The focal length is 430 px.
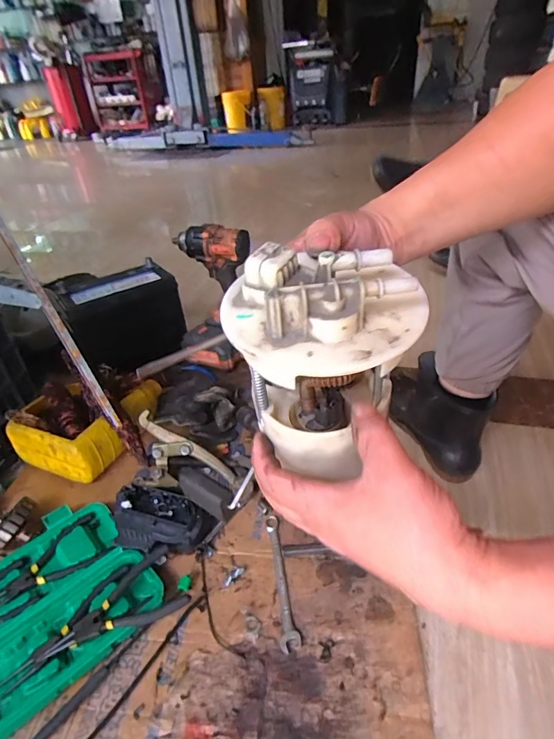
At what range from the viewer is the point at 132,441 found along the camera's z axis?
685 mm

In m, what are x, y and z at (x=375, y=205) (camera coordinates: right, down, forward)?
(0.081, -0.134, 0.352)

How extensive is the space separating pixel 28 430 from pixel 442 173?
684mm

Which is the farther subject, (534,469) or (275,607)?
(534,469)

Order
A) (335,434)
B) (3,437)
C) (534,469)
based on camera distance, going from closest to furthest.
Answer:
(335,434)
(534,469)
(3,437)

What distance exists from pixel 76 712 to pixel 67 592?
13.2cm

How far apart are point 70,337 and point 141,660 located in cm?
43.4

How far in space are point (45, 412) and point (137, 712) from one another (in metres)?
0.481

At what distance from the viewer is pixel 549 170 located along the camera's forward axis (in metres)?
0.337

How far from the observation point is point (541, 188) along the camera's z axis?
342 millimetres

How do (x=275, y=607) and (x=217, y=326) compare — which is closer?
(x=275, y=607)

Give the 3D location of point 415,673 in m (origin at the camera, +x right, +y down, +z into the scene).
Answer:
(0.150, 0.328, 0.466)

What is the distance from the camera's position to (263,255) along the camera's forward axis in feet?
0.833

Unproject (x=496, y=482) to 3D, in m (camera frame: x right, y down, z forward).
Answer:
(0.340, 0.175, 0.668)

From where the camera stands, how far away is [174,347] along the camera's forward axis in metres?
0.992

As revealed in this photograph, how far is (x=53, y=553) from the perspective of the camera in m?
0.599

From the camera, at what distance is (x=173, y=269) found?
62.25 inches

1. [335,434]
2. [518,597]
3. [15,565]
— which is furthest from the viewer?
[15,565]

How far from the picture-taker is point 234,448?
29.72 inches

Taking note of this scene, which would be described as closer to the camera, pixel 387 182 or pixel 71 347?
pixel 71 347

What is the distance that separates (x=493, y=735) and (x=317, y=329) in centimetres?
47.1

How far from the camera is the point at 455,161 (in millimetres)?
352

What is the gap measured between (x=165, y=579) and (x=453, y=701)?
0.362 m
